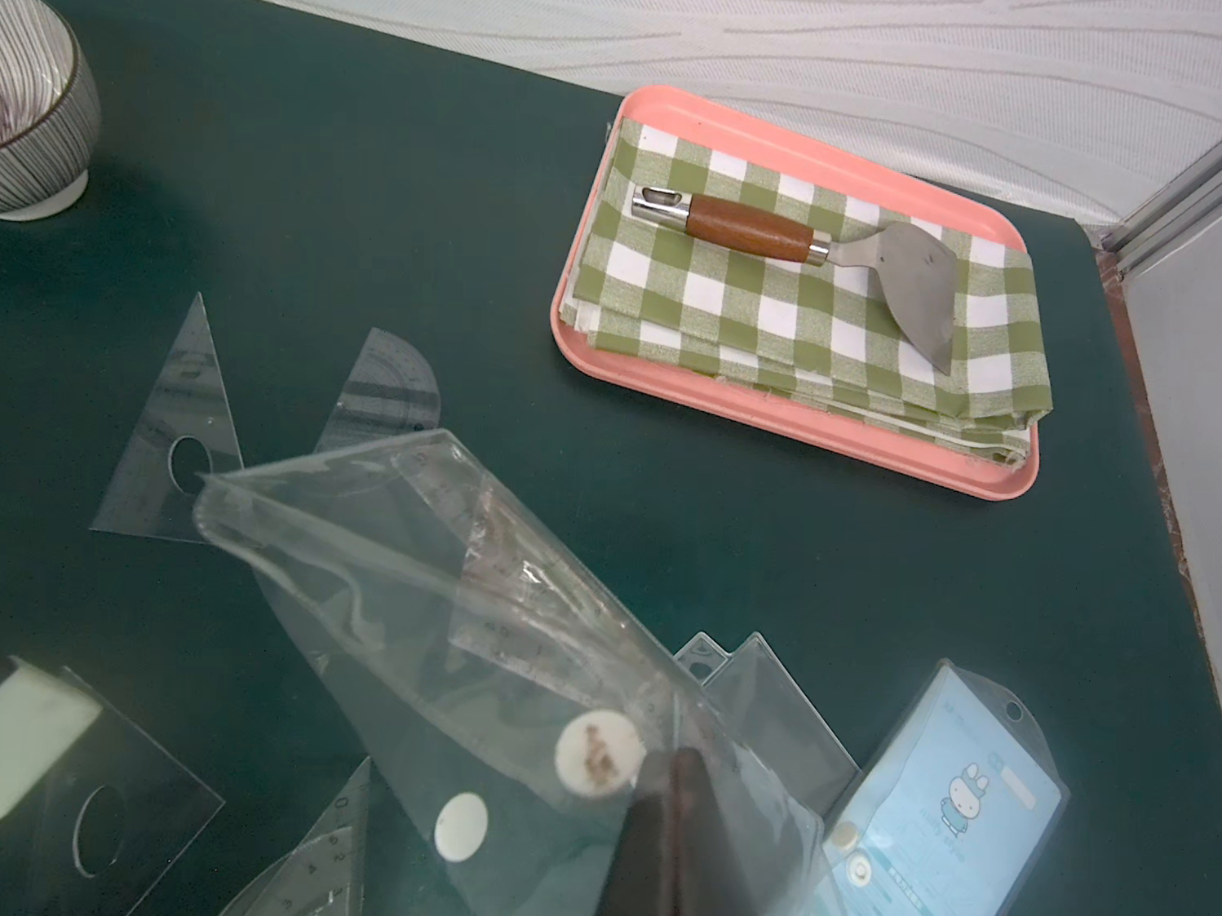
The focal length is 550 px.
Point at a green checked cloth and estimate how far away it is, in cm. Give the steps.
Location: (790, 329)
Edges: (590, 226), (1048, 379)
Apparent span = sqrt((1048 - 590)^2 + (379 - 226)^2) = 483 px
Physical span ≈ 30.1 cm
Depth = focal length * physical span / apparent span = 550 * 30.1 / 483 = 34.3 cm
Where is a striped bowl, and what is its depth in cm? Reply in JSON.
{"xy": [23, 132], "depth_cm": 23.3}
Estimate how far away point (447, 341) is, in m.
0.31
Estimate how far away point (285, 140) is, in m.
0.33
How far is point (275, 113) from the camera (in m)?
0.33
